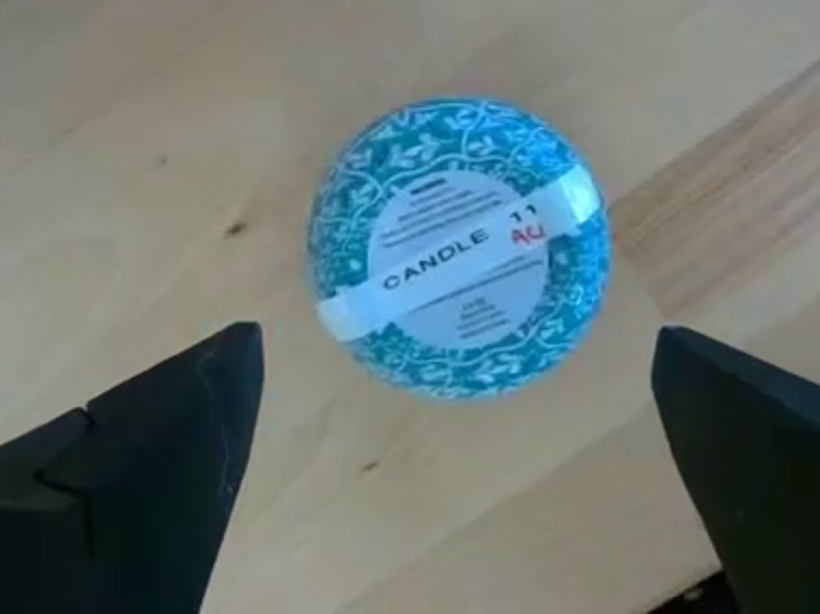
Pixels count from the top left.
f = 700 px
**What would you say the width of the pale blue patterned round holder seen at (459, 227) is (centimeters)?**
5.8 centimeters

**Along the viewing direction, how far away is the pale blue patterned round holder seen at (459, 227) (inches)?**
5.0 inches

